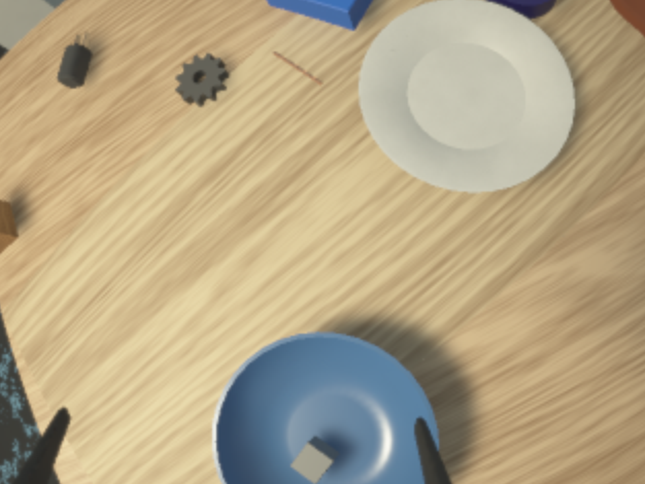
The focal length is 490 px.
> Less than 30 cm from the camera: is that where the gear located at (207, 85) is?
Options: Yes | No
No
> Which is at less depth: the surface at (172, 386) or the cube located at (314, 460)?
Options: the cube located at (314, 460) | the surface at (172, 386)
the cube located at (314, 460)
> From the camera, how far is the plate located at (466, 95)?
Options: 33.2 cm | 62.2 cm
33.2 cm
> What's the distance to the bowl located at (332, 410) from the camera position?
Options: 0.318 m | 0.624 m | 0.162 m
0.318 m
